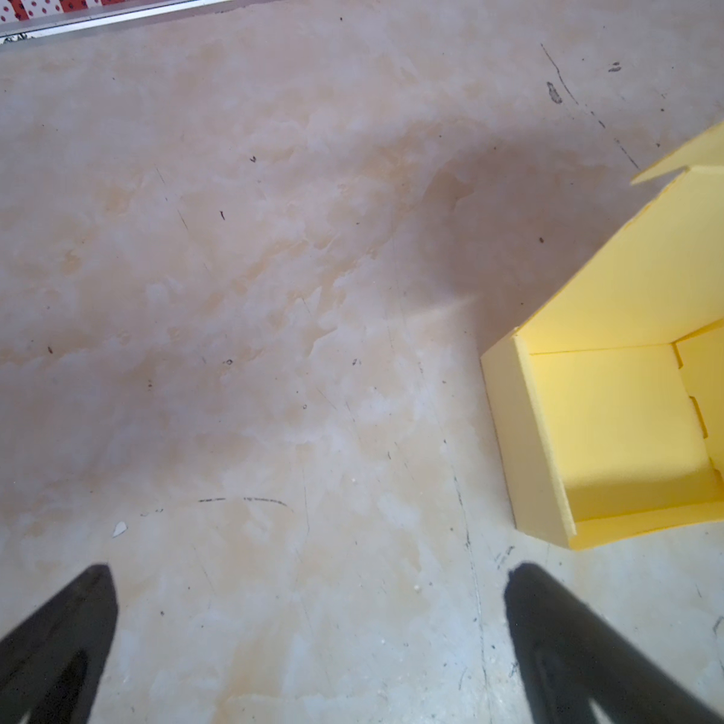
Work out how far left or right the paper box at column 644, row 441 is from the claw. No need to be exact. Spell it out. Twenty-two centimetres to the right.
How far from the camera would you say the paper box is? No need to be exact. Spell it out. Twenty-seven centimetres.
